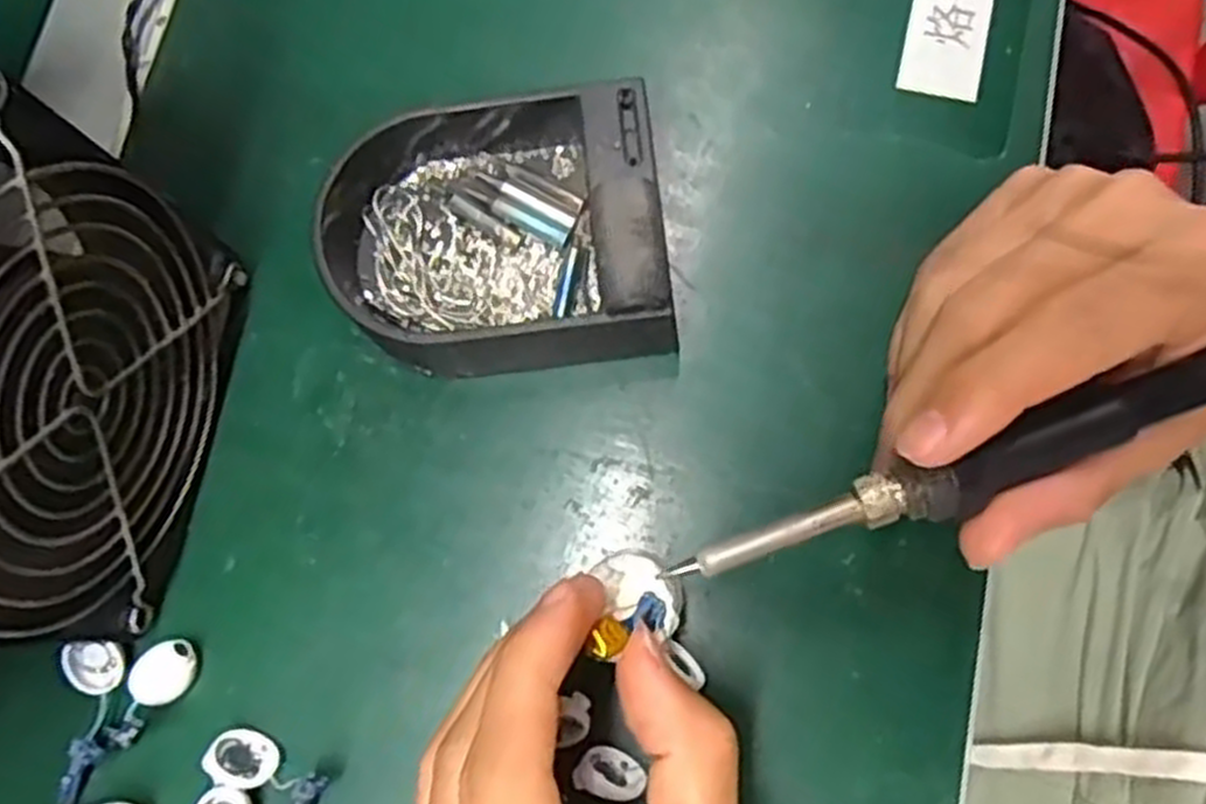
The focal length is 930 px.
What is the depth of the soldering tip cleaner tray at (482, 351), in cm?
27.8
